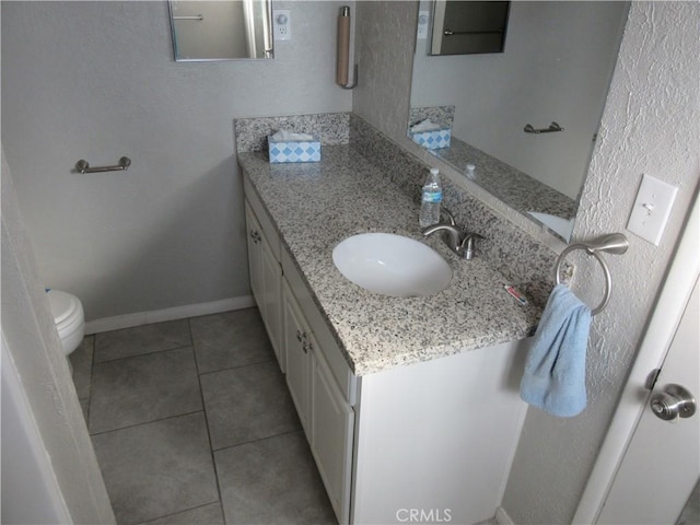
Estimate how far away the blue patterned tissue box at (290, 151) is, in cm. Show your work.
Opposite edges: (266, 149), (321, 149)
Real size ≈ 22.7 cm
Size in the image = 321 − 266 = 55 px
Focal length ≈ 540 px
Distance from the camera = focal length × real size ÷ size in the image = 540 × 22.7 ÷ 55 = 222.9 cm
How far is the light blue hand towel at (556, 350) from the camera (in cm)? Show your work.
Opposite edges: (561, 283), (552, 415)
Real size ≈ 28.4 cm
Size in the image = √((561 − 552)² + (415 − 283)²) = 132 px
Distance from the camera = focal length × real size ÷ size in the image = 540 × 28.4 ÷ 132 = 116.2 cm
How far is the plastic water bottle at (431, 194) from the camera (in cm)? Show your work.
Opposite edges: (433, 168), (428, 227)
Real size ≈ 18.4 cm
Size in the image = √((433 − 428)² + (227 − 168)²) = 59 px
Distance from the camera = focal length × real size ÷ size in the image = 540 × 18.4 ÷ 59 = 168.4 cm
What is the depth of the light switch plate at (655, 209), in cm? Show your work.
Opposite edges: (661, 180), (641, 238)
Real size ≈ 11.5 cm
Size in the image = √((661 − 641)² + (238 − 180)²) = 61 px
Distance from the camera = focal length × real size ÷ size in the image = 540 × 11.5 ÷ 61 = 101.8 cm
